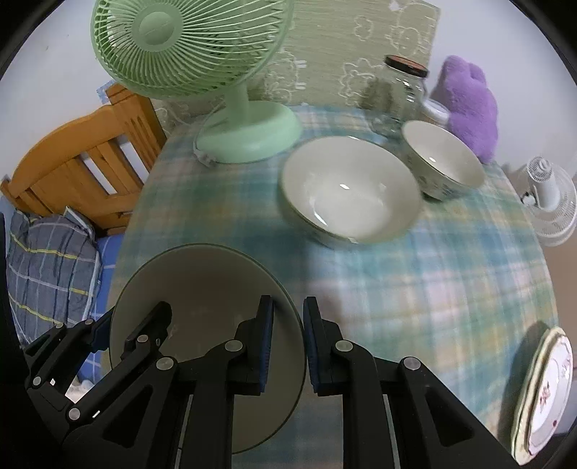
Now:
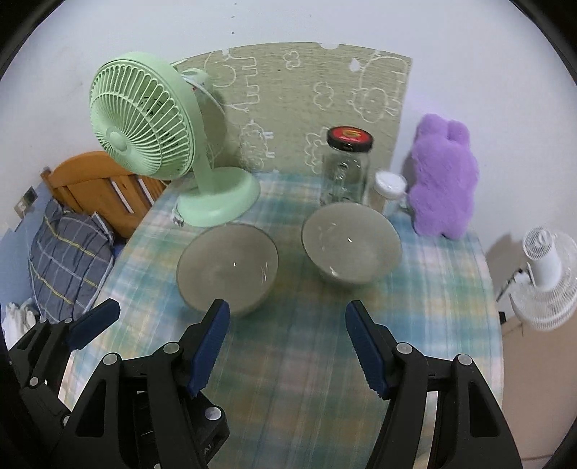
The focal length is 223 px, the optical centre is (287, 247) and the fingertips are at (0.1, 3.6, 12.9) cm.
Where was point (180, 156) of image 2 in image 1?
[262, 39]
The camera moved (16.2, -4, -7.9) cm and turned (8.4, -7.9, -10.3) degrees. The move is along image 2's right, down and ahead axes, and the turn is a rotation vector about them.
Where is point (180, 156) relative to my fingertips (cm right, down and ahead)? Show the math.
Same point in image 1: (262, 39)
Lens distortion: too large to triangulate
Estimated depth ≈ 24.6 cm
Right of the camera ≈ -13.7 cm
Down from the camera ≈ -11.6 cm
From the fingertips = (right, down, depth) − fingertips = (-13.7, -11.6, 24.6) − (0.1, 3.6, 12.9) = (-13.8, -15.2, 11.7) cm
Between the fingers? no
